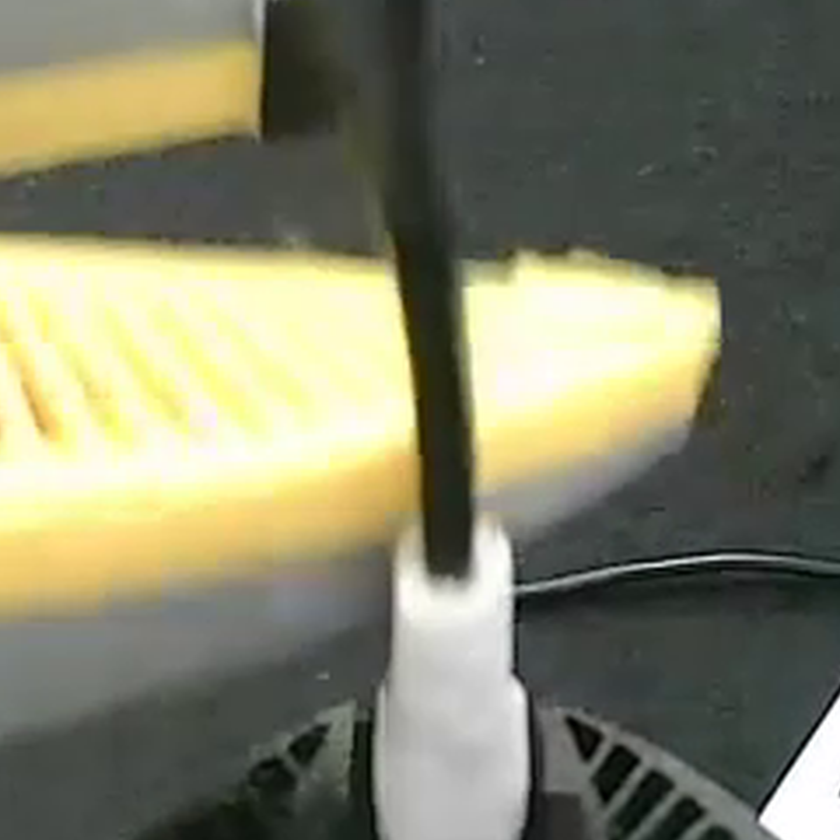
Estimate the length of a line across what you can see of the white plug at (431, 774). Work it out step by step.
Actual span ≈ 1.1 cm
Edge pixels: (372, 779), (533, 766)
Span in pixels = √((533 − 372)² + (779 − 766)²) = 162 px
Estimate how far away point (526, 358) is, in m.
0.095
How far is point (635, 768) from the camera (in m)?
0.121
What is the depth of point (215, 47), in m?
0.127
